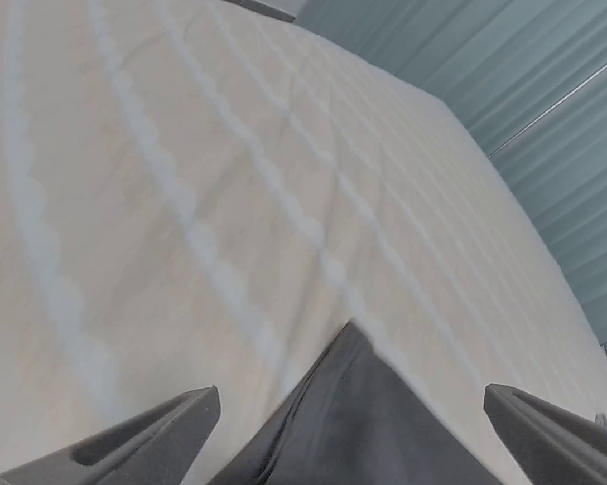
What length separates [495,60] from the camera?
116.9 cm

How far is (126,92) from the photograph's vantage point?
0.597 ft

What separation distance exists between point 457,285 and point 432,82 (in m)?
1.601

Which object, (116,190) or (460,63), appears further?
(460,63)

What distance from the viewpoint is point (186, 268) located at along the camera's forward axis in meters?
0.149

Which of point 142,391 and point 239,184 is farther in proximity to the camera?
point 239,184

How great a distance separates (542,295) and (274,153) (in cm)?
65.2

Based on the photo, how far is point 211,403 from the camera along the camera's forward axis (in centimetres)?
9.3

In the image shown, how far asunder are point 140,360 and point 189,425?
51mm

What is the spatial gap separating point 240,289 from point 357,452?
109 millimetres

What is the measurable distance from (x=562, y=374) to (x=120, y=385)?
2.075 feet

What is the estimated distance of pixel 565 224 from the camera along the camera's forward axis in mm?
1116

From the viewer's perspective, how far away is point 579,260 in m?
1.099

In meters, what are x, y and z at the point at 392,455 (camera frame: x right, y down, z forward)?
(0.047, 0.124, 0.138)

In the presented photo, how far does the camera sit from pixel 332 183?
0.259 metres

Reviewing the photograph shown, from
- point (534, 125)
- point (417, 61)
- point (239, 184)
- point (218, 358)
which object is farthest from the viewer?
point (417, 61)

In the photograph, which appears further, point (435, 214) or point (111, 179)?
point (435, 214)

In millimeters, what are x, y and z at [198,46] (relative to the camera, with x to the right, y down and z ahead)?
(-113, -199, 263)

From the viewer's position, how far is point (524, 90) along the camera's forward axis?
1108mm

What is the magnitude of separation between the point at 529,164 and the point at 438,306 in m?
1.442

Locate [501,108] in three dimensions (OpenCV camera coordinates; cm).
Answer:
(100.2, -71.8, 121.2)

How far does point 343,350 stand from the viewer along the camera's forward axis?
6.68 inches

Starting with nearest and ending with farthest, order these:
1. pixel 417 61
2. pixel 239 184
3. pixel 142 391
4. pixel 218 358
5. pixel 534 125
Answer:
pixel 142 391
pixel 218 358
pixel 239 184
pixel 534 125
pixel 417 61
